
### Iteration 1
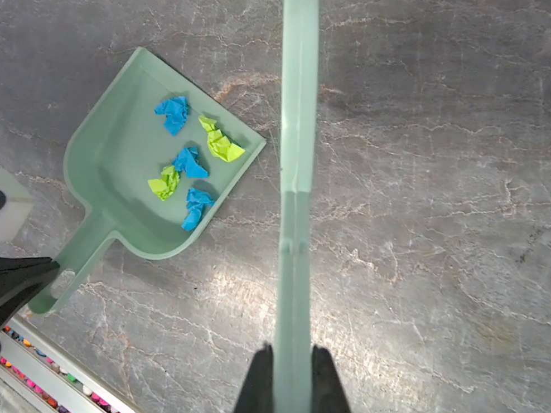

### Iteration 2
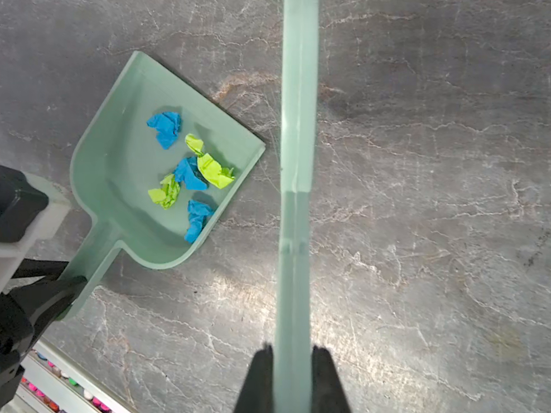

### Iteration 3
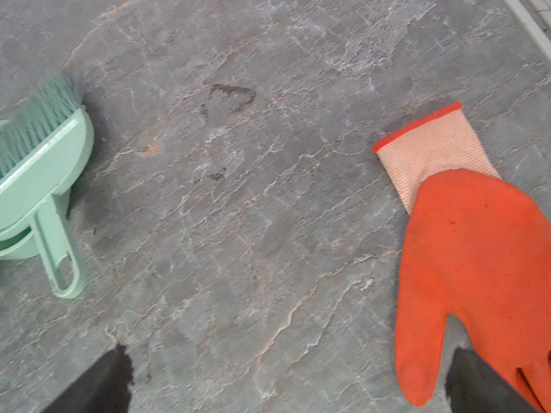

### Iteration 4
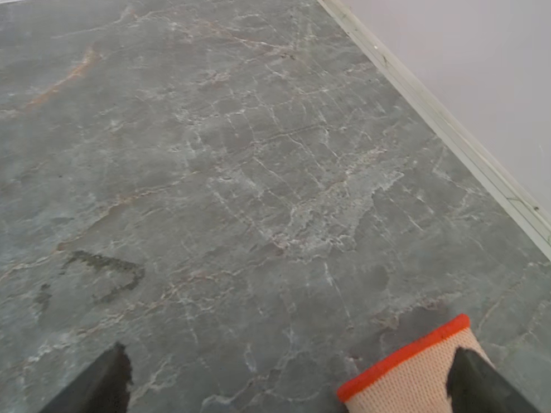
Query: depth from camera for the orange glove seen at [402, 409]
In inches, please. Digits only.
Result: 6.3
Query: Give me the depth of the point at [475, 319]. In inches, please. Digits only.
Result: 7.5
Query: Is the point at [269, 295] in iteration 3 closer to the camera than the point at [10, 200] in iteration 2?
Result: no
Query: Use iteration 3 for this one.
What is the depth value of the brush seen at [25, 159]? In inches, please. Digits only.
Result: 12.6
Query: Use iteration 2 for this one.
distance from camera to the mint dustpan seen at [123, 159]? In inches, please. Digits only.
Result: 13.5
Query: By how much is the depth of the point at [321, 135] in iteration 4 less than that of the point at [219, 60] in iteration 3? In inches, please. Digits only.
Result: 2.5
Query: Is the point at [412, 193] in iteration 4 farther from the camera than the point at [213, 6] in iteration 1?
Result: no
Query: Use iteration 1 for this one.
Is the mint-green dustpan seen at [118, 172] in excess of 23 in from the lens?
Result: no
